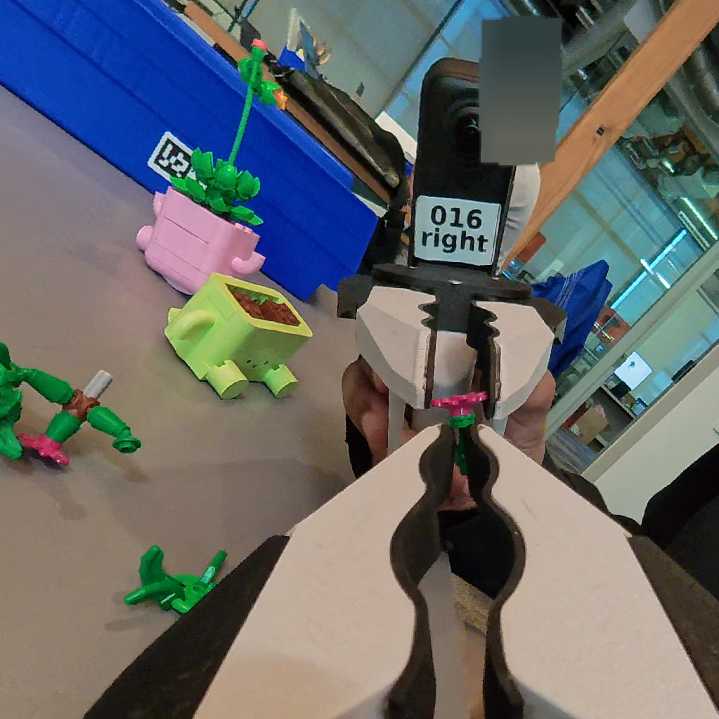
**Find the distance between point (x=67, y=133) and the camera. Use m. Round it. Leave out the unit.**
0.50

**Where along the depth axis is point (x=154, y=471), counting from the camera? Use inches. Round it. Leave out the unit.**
9

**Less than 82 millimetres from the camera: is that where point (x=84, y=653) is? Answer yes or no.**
No.

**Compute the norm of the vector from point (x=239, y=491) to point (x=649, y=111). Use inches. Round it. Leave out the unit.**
237

